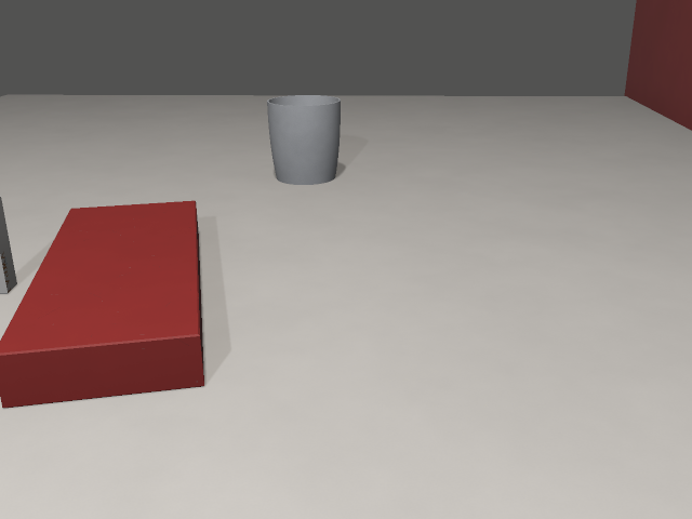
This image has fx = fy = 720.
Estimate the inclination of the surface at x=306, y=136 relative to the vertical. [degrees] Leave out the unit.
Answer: 3
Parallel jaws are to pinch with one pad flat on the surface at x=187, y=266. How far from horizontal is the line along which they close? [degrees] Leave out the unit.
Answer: 90
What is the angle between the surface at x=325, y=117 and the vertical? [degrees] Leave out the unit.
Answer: 1
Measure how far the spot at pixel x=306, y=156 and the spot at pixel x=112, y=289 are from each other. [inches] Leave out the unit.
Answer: 13
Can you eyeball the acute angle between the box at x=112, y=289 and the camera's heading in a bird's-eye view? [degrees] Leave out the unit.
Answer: 11
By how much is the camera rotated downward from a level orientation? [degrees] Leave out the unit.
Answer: 21
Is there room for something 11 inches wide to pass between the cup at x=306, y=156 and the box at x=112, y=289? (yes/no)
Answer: No
